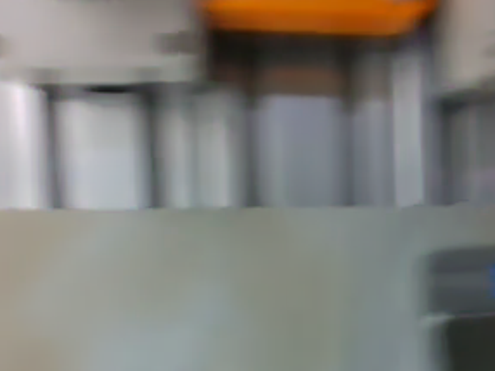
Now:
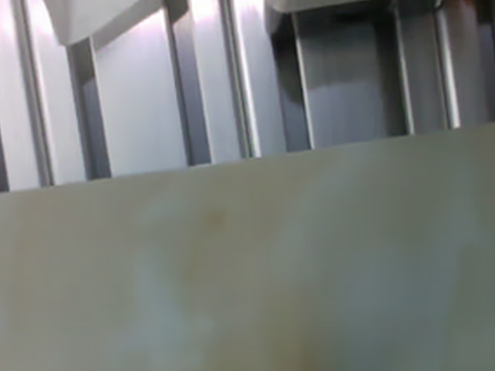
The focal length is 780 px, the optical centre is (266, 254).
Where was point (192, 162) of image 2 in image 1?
out of view
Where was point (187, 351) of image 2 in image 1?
out of view
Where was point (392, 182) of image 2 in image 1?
[143, 256]
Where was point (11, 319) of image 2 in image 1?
out of view
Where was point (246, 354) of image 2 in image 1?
out of view
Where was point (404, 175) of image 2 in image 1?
[156, 251]
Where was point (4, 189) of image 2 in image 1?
out of view
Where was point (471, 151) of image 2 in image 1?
[224, 235]
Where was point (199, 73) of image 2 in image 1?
out of view
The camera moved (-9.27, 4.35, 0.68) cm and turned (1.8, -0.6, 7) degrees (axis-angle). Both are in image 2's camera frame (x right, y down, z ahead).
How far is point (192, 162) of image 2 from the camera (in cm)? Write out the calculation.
In image 1: out of view, so can't triangulate
Estimated depth ≈ 30.2 cm
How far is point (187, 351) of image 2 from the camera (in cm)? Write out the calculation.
In image 1: out of view, so can't triangulate
Estimated depth ≈ 30.3 cm
